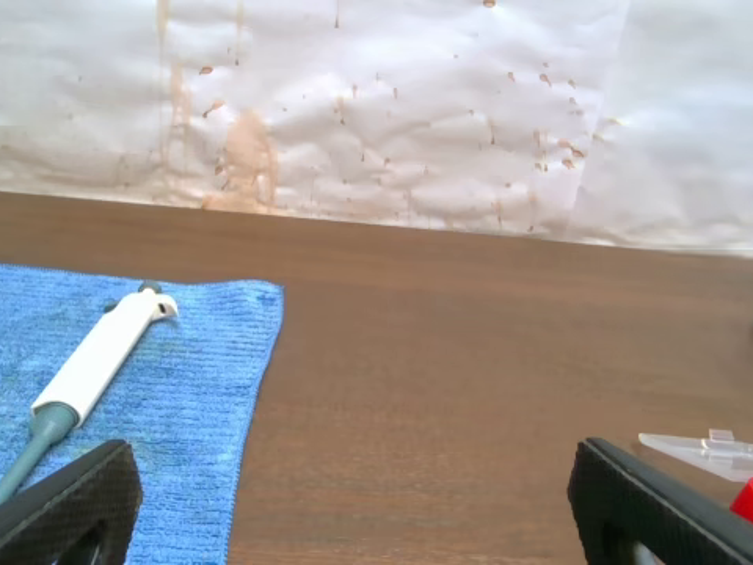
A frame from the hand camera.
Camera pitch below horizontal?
30 deg
